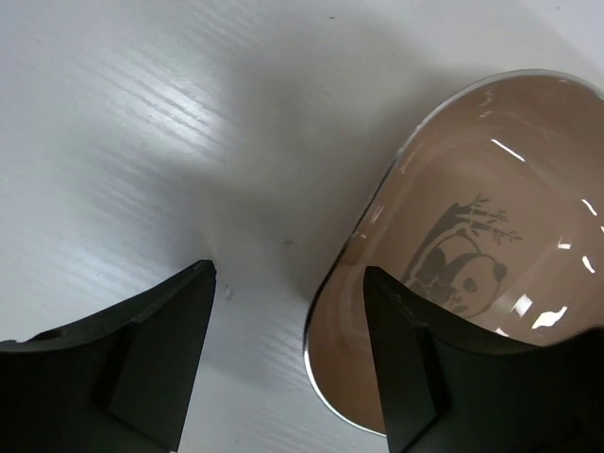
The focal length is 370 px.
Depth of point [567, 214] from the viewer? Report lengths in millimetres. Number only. 157
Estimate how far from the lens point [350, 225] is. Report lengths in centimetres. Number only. 15.5
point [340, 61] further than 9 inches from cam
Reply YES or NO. NO.
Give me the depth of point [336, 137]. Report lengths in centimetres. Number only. 14.4
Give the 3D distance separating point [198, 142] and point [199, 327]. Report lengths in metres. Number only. 0.068
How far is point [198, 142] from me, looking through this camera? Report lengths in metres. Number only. 0.138
